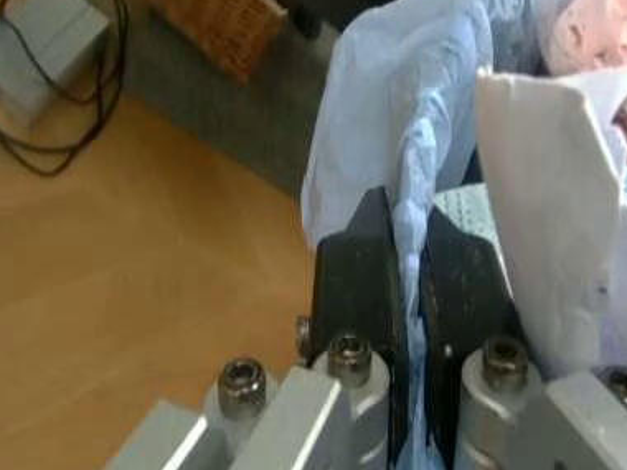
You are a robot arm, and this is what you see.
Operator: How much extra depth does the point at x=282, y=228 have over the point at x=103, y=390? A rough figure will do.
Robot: 0.29m.
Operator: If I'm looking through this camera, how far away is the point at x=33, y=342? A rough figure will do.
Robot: 0.84m.
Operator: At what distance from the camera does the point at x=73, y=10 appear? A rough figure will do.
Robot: 1.07m.
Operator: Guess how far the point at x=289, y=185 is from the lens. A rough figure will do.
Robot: 1.18m.
